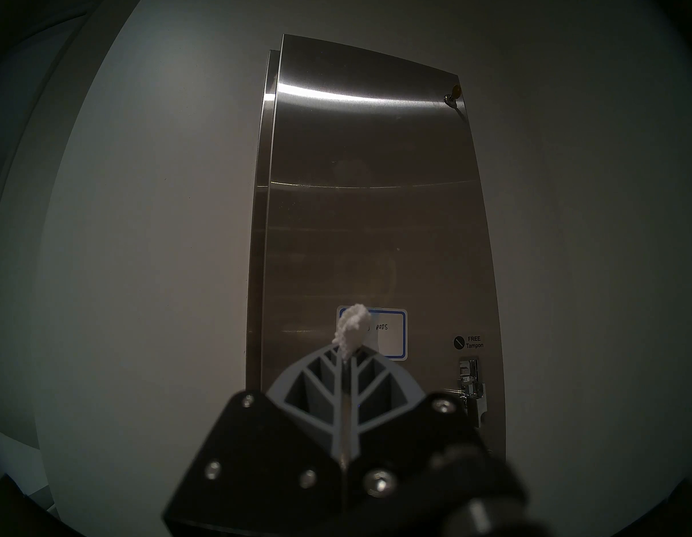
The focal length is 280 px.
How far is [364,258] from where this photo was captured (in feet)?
1.092

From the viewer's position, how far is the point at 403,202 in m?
0.369

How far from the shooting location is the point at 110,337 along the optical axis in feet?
0.986

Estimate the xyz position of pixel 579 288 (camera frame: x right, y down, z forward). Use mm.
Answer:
(468, 39, 501)

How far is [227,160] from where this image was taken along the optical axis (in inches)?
15.56

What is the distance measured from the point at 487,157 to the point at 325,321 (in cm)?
45.9

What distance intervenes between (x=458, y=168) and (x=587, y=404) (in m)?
0.508

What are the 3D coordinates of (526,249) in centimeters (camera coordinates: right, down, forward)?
(33.4, -3.5, 48.8)

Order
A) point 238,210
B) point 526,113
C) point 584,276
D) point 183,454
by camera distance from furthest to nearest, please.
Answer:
point 526,113, point 584,276, point 238,210, point 183,454

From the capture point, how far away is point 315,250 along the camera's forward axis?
31.9cm

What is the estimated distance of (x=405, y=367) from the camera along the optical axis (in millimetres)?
312

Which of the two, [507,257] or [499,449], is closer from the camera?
[499,449]

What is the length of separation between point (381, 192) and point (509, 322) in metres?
0.306

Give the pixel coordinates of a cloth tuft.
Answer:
(352, 331)

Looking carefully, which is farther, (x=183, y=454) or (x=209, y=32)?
(x=209, y=32)

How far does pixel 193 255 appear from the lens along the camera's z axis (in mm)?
354

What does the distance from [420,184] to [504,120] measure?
357mm

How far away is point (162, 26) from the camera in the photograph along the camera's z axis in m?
0.421
